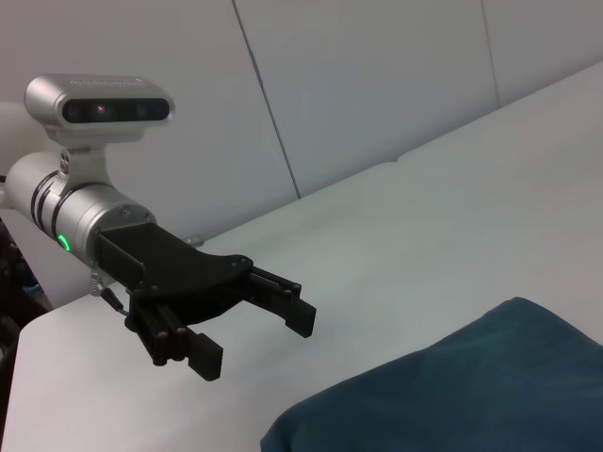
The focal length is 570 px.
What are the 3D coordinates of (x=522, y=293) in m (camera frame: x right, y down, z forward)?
(0.189, 0.057, 0.504)

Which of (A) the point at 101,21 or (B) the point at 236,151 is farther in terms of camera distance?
(B) the point at 236,151

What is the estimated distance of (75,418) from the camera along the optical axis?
549mm

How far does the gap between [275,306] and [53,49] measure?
1.764 feet

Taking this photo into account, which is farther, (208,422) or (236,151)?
(236,151)

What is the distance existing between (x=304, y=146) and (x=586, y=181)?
1.358 feet

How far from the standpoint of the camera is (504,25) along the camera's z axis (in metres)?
0.944

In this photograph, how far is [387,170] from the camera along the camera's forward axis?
0.889 m

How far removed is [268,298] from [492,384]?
6.85 inches

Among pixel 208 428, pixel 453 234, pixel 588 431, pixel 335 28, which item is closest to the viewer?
pixel 588 431

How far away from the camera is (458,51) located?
0.934 metres

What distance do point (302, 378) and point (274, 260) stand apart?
25.3 centimetres

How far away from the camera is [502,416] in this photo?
387mm

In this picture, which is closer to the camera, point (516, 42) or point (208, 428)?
point (208, 428)

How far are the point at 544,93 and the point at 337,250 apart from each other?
0.509 meters

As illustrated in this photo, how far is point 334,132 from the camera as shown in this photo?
0.911 m

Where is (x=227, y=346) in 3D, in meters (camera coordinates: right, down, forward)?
(-0.081, 0.120, 0.583)

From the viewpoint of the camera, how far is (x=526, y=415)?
382mm

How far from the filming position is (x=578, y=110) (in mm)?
847

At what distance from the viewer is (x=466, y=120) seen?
0.984 meters

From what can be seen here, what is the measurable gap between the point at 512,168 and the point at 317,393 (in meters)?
0.436

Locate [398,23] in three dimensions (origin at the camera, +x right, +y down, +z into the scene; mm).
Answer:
(140, -316, 884)

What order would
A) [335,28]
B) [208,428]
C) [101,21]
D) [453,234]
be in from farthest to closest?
[335,28] → [101,21] → [453,234] → [208,428]
